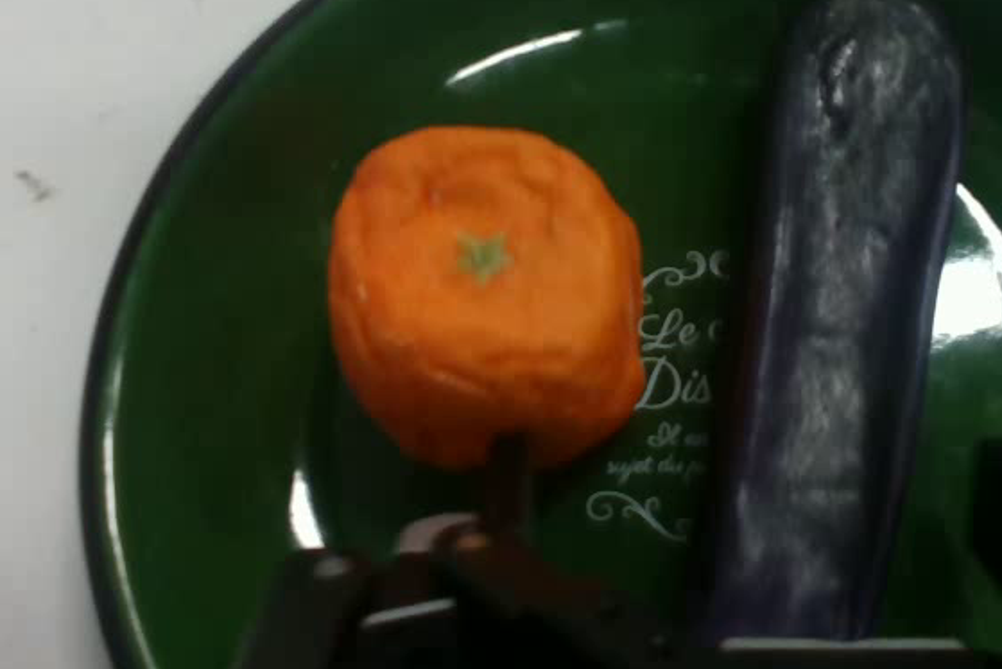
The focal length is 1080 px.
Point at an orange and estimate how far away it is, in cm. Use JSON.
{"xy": [484, 295], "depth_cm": 18.6}
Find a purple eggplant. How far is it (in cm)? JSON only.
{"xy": [841, 330], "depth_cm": 19.1}
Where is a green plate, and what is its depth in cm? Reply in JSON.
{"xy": [198, 438], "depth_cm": 20.1}
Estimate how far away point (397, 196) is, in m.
0.195
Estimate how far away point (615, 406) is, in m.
0.196
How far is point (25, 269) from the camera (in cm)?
23.7
